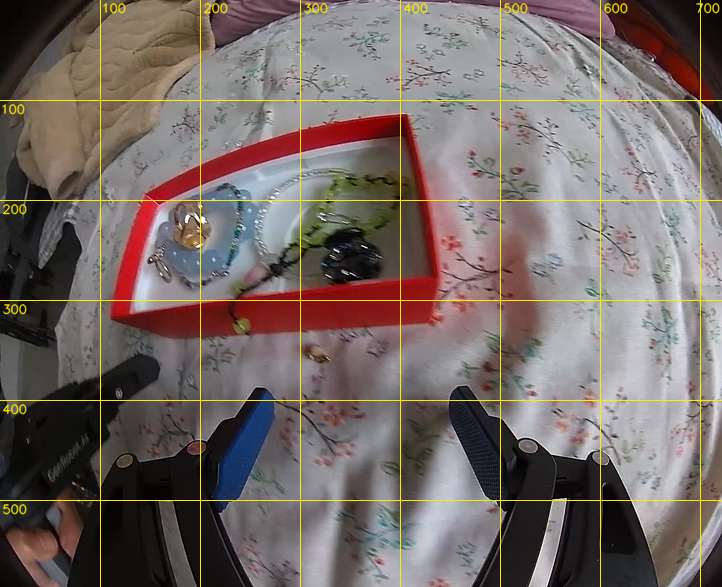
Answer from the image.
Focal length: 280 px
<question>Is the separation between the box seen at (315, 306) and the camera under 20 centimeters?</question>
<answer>Yep.</answer>
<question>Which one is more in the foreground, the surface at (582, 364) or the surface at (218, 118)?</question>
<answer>surface at (582, 364)</answer>
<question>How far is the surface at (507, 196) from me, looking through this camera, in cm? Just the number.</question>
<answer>14.3</answer>
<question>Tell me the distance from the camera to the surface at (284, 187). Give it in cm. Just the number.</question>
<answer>13.4</answer>
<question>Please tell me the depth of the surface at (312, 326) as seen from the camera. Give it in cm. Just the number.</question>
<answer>13.8</answer>
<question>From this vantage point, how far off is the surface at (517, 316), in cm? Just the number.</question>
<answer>12.5</answer>
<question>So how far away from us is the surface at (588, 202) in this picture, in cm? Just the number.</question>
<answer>12.9</answer>
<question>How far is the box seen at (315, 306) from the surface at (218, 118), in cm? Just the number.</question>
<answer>28.1</answer>
